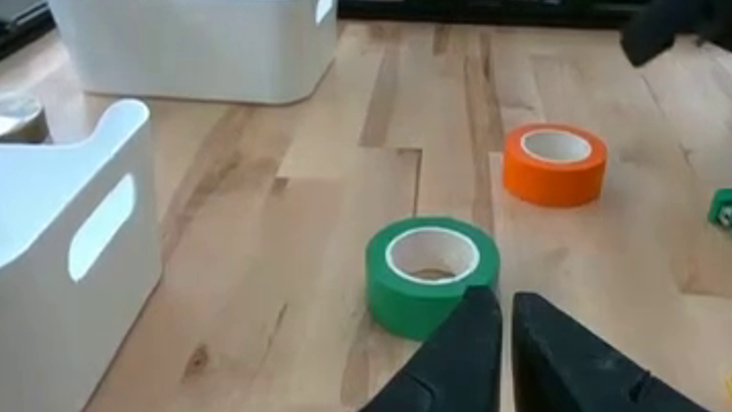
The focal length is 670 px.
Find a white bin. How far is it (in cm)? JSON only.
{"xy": [173, 33], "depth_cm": 46.4}
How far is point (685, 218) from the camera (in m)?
0.383
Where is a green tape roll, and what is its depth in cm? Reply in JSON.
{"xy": [431, 255], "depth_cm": 32.1}
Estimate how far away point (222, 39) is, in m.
0.464
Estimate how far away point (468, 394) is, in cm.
7.0
